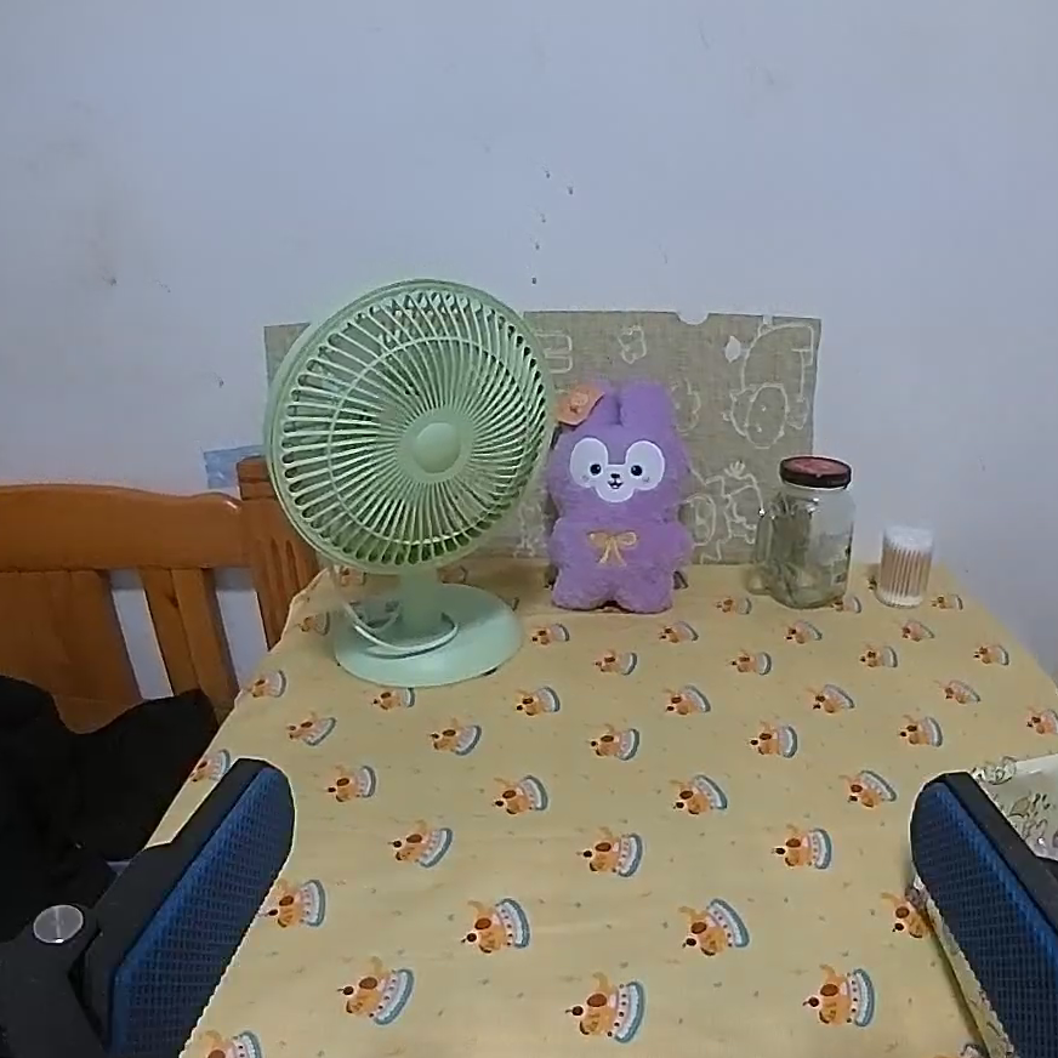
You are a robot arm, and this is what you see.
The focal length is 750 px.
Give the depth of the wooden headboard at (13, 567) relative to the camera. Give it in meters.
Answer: The camera is separated from the wooden headboard at (13, 567) by 0.769 m.
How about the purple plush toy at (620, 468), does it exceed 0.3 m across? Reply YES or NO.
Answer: NO
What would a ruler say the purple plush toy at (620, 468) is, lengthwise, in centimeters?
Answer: A ruler laid along the purple plush toy at (620, 468) would read about 22.3 cm.
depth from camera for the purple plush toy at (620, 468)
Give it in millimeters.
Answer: Relative to the camera, the purple plush toy at (620, 468) sits at a depth of 713 mm.
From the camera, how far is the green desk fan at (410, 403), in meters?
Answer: In camera coordinates, the green desk fan at (410, 403) has a depth of 0.488 m.
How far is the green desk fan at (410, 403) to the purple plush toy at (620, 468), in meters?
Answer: The Euclidean distance from the green desk fan at (410, 403) to the purple plush toy at (620, 468) measures 0.270 m.
